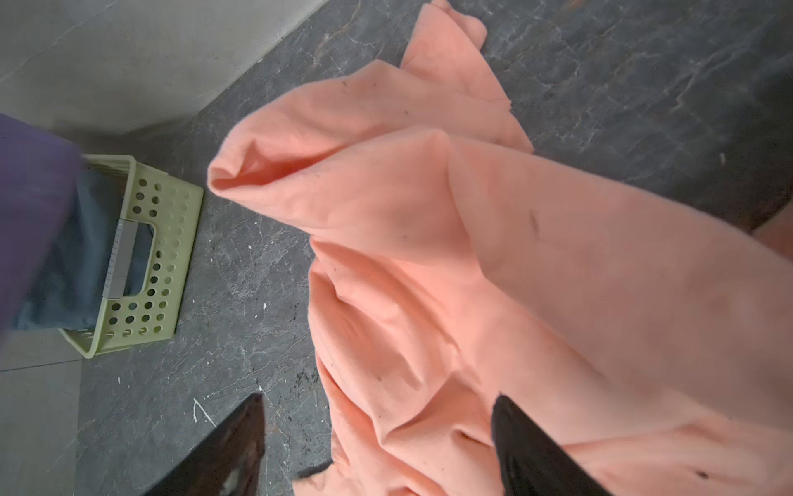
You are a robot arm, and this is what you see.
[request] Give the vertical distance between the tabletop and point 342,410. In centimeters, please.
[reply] 2.6
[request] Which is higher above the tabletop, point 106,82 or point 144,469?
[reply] point 106,82
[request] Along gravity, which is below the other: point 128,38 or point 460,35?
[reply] point 460,35
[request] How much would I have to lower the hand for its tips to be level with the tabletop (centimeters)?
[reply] 12.4
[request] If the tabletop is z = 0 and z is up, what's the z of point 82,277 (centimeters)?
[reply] 7.8
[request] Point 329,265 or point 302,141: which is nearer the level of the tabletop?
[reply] point 329,265
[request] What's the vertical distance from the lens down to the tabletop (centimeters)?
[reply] 21.3
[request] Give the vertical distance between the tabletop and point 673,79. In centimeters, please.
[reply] 0.0
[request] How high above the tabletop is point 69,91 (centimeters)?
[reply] 10.5
